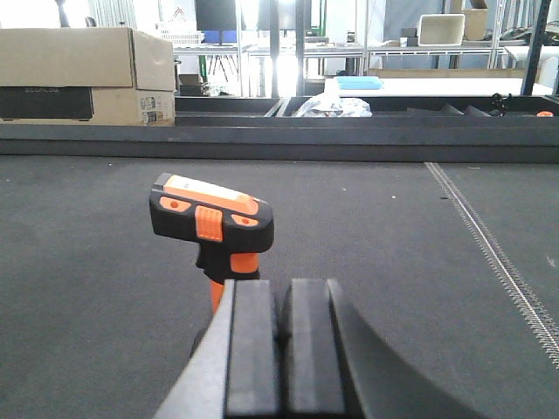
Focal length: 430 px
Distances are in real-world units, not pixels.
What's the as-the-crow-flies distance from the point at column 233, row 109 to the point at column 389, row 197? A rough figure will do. 136 centimetres.
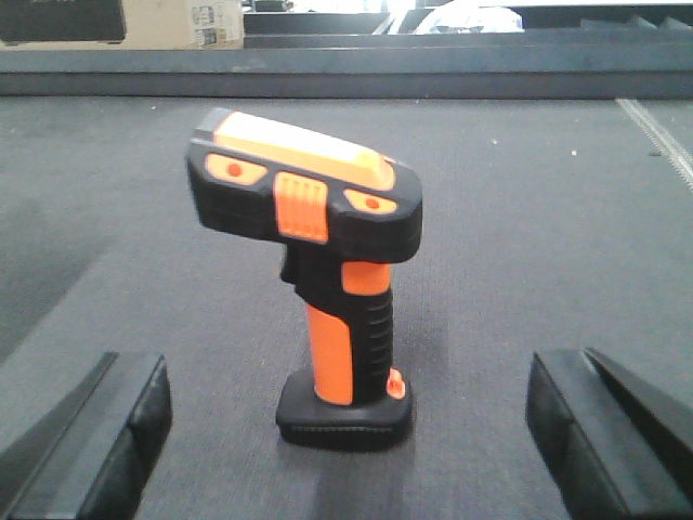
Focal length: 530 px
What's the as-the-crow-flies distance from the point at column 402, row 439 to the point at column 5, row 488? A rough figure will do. 26 centimetres.
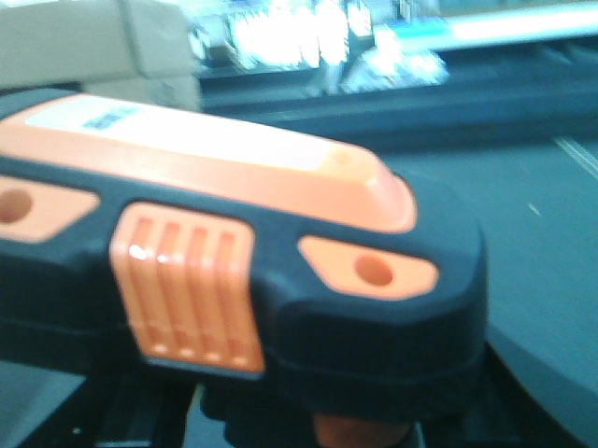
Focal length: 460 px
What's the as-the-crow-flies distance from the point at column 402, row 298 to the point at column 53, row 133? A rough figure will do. 6 centimetres.
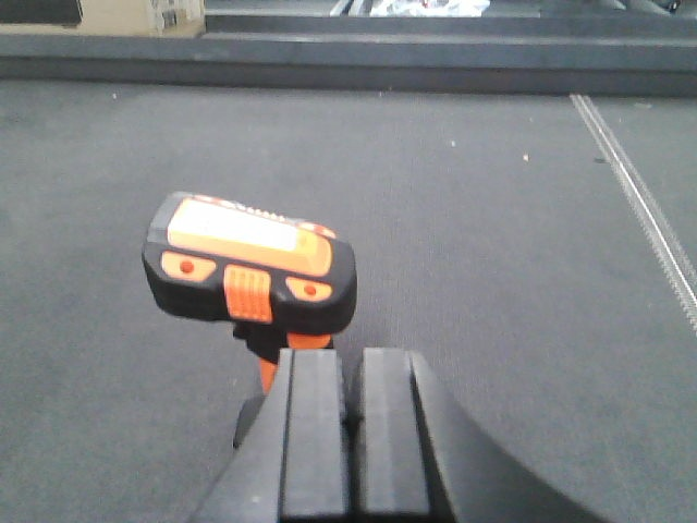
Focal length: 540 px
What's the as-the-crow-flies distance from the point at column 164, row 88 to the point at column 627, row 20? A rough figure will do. 86 centimetres.
